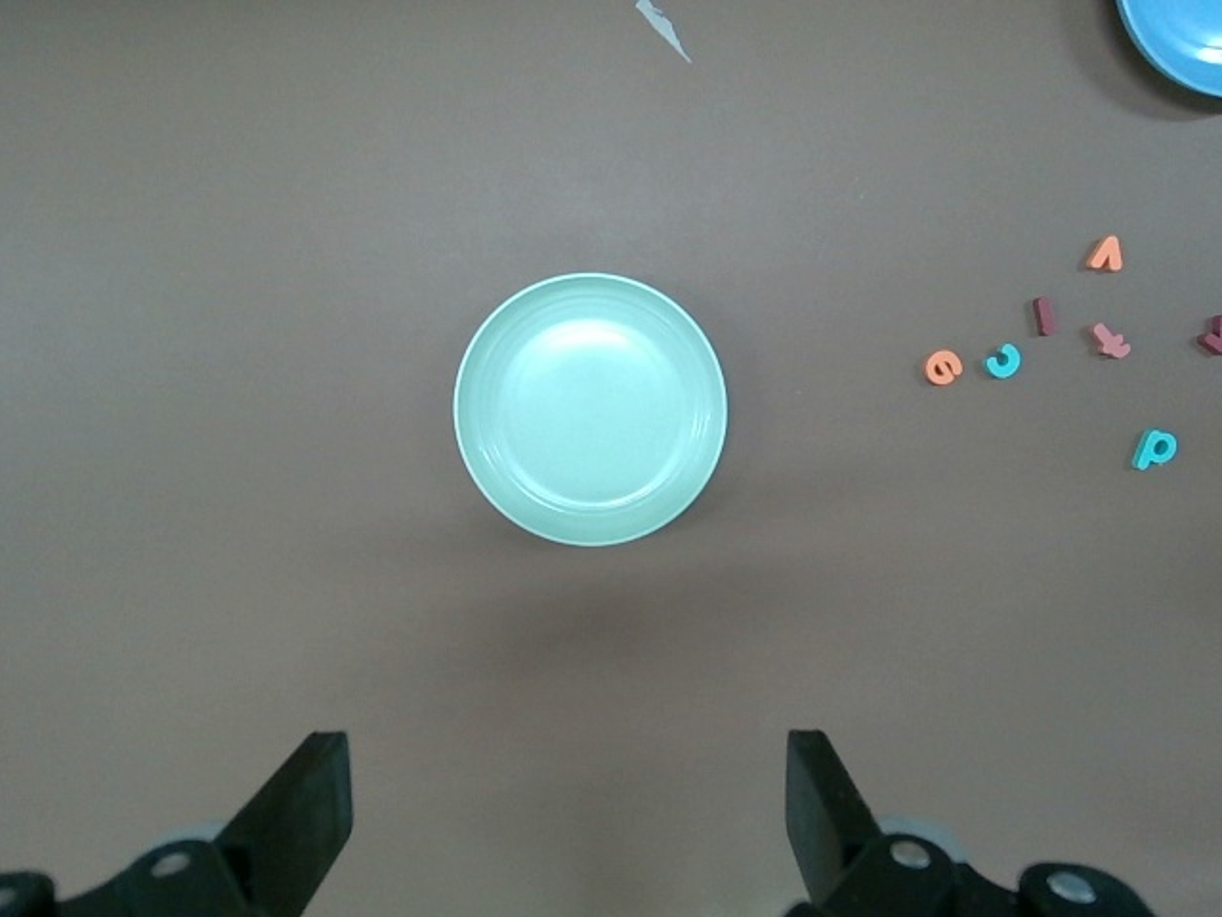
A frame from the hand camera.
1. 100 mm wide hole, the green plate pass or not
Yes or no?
No
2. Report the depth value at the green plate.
549 mm
